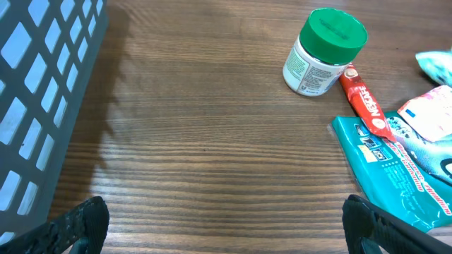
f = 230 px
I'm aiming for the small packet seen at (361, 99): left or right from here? Right.
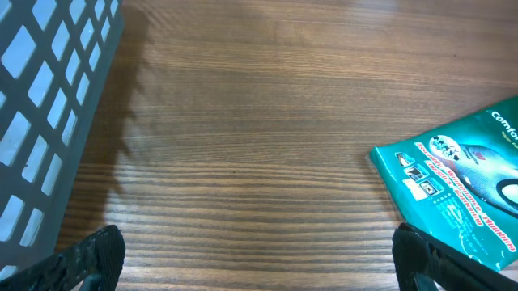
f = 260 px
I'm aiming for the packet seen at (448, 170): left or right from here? Right.
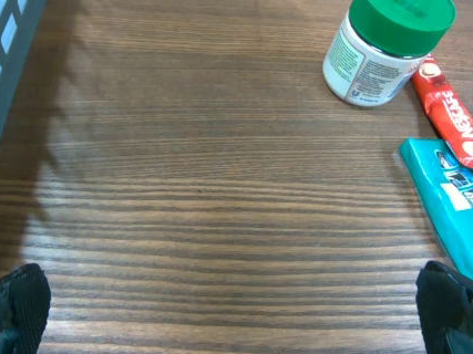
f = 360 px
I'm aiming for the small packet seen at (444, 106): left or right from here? Right.
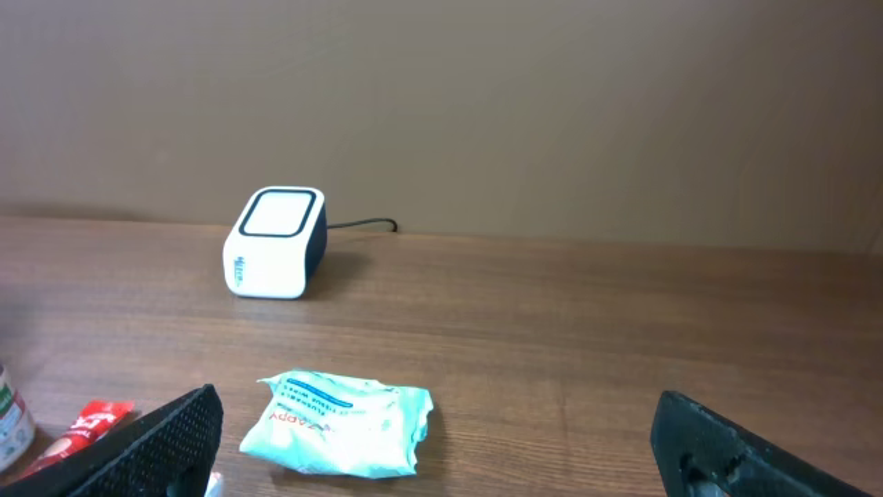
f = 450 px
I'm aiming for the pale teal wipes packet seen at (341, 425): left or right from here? Left.
